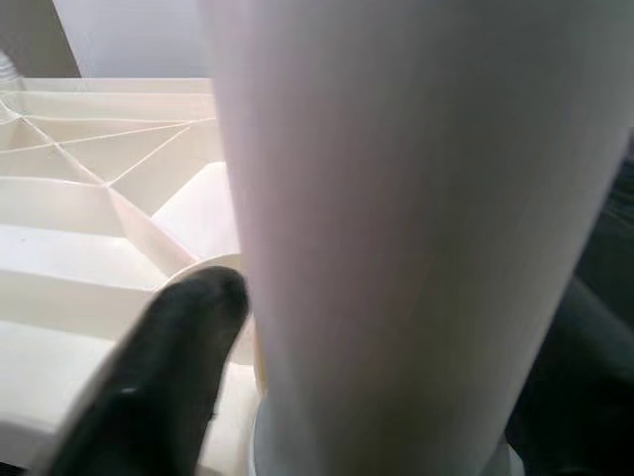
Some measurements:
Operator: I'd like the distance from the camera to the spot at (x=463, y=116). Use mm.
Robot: Looks like 43 mm.
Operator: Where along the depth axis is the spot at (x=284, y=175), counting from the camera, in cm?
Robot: Estimated at 4.8 cm.
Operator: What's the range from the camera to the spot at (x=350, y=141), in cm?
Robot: It's 4.6 cm away.
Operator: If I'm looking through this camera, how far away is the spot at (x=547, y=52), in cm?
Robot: It's roughly 4.1 cm from the lens.
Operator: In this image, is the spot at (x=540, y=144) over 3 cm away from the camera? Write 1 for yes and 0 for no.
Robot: 1
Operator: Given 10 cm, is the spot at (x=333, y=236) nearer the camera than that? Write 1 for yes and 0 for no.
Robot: 1
